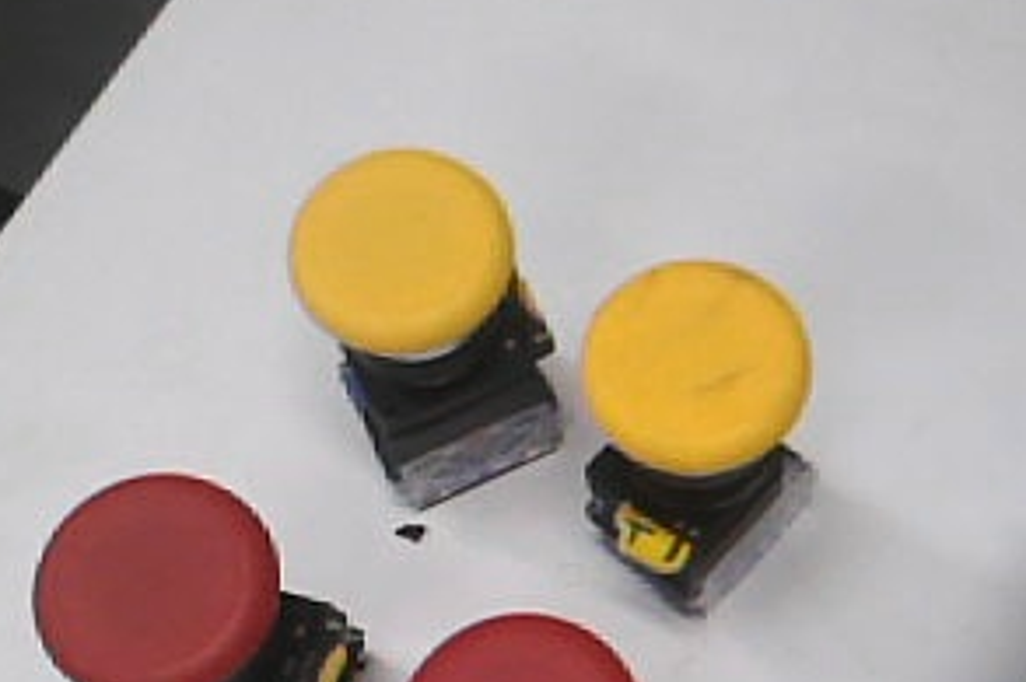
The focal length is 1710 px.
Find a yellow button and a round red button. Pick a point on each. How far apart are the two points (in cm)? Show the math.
Yellow button: pixel (695, 351), depth: about 27.8 cm
Round red button: pixel (155, 578), depth: about 26.8 cm
Gap in the image plane: about 9.2 cm
Depth gap = 27.8 - 26.8 = 1.0 cm
Straight-line distance = sqrt(gap in the image plane^2 + depth gap^2) = sqrt(9.2^2 + 1.0^2) = 9.3 cm
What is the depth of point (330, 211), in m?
0.288
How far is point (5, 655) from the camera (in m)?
0.344
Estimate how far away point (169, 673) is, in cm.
26.3
